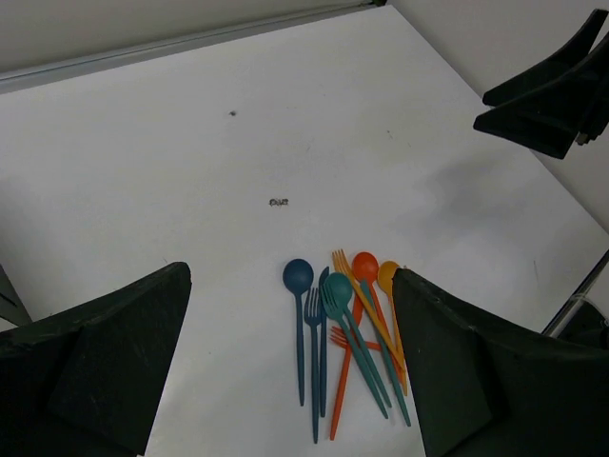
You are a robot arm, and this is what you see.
Question: Are the gripper fingertips closer than 0.26 m to the blue spoon at (298, 276)? Reply YES or NO.
Answer: NO.

